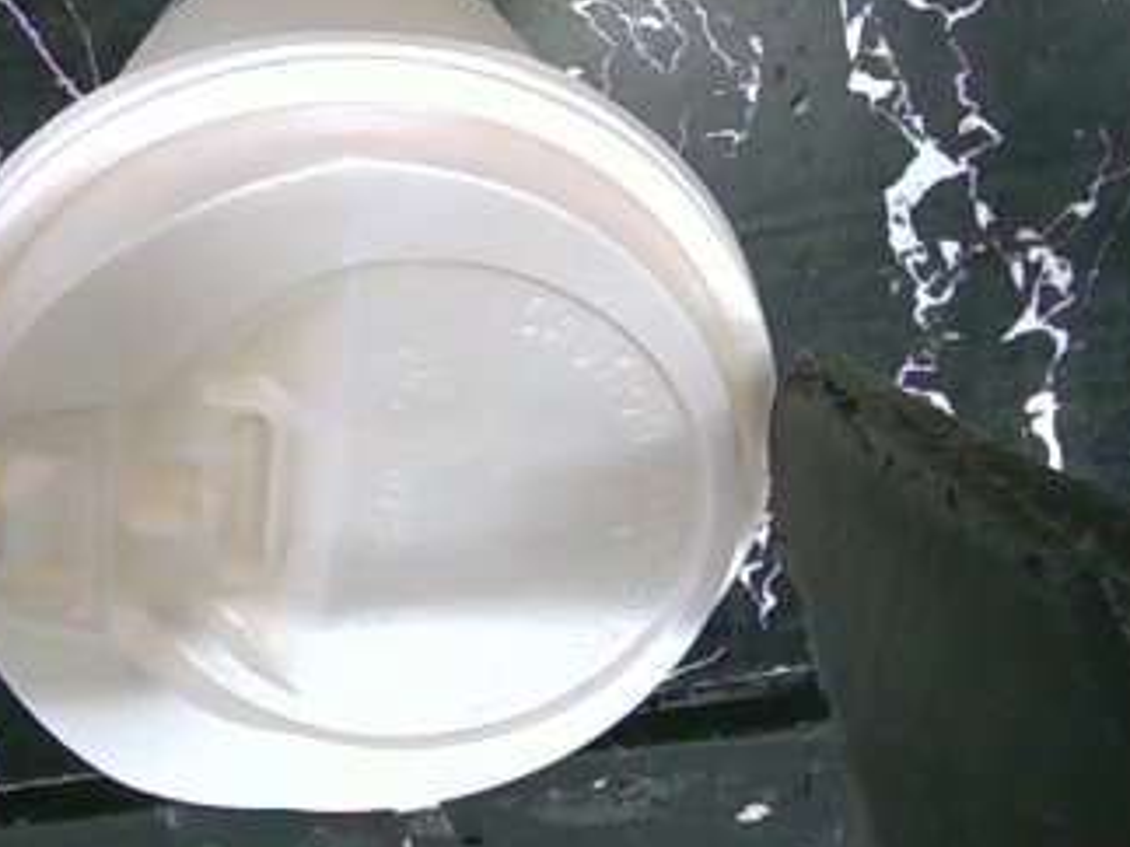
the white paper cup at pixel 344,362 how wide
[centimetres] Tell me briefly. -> Best guess: 8.6cm.
